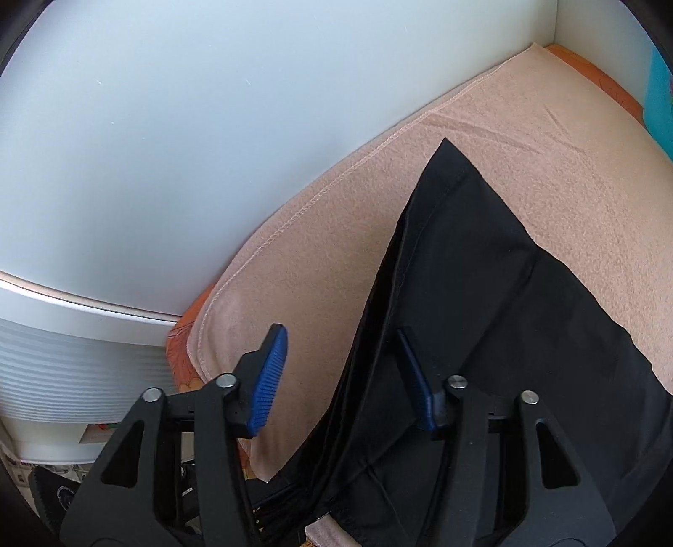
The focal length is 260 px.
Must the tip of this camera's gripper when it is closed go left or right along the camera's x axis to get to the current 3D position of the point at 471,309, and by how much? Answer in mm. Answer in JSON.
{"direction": "right", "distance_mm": 69}

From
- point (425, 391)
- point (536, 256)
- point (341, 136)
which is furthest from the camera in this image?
point (341, 136)

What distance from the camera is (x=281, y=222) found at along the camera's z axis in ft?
0.59

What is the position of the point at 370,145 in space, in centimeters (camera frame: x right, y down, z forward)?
(2.5, -9.0, 17.7)

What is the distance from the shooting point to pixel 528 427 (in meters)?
0.05

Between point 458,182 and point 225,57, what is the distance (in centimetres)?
14.5

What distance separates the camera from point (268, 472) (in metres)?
0.13

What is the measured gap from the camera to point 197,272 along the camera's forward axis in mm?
189

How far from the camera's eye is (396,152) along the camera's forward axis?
166 millimetres

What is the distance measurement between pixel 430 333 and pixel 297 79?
0.15 m

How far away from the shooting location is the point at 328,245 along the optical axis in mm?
163

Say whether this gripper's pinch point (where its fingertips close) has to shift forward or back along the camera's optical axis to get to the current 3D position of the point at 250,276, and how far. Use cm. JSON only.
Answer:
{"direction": "forward", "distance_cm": 4.5}

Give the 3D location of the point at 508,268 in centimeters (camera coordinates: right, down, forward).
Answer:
(9.5, 0.1, 12.1)

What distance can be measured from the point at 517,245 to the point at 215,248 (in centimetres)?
20.7

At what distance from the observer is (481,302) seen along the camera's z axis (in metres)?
0.12

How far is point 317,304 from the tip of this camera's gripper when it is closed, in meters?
0.03

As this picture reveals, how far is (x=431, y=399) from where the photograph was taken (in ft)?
0.23

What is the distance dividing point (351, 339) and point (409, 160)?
12.2 centimetres

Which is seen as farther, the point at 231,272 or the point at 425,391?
the point at 231,272

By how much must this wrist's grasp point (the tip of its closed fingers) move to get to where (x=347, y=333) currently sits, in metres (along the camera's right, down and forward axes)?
(0.004, 0.000, 0.013)

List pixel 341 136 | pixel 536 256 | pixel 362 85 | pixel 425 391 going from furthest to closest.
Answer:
pixel 341 136 → pixel 362 85 → pixel 536 256 → pixel 425 391

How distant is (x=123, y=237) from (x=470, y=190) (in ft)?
0.71

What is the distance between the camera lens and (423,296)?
12.4cm

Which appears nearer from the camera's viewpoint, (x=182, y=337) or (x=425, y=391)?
(x=425, y=391)

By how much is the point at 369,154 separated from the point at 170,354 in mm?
239

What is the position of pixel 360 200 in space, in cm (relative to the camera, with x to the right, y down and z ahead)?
(1.5, -4.3, 16.4)
